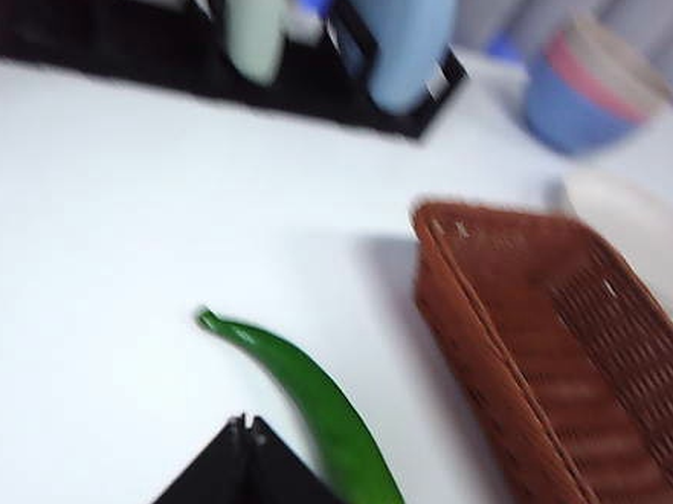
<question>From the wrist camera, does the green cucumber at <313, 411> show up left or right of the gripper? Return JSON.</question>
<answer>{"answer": "right"}</answer>
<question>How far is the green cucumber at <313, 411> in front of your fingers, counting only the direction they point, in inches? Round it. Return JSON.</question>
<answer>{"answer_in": 8}</answer>
